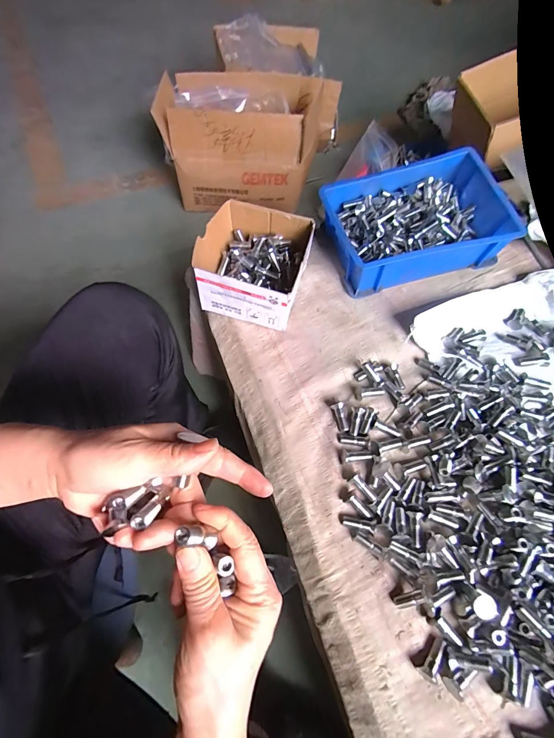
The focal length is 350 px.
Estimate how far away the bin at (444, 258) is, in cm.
53.8
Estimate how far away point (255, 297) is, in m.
0.456
